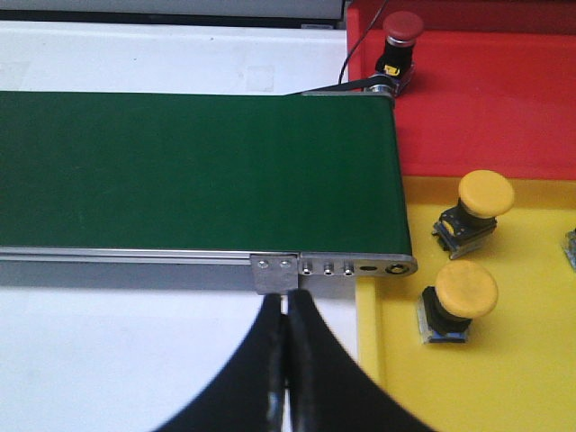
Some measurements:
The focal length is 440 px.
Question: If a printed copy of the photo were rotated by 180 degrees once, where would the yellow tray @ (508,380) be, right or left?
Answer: left

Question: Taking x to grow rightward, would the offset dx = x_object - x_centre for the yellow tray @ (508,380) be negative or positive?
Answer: positive

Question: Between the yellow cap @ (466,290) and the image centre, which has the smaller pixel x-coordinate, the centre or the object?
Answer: the centre

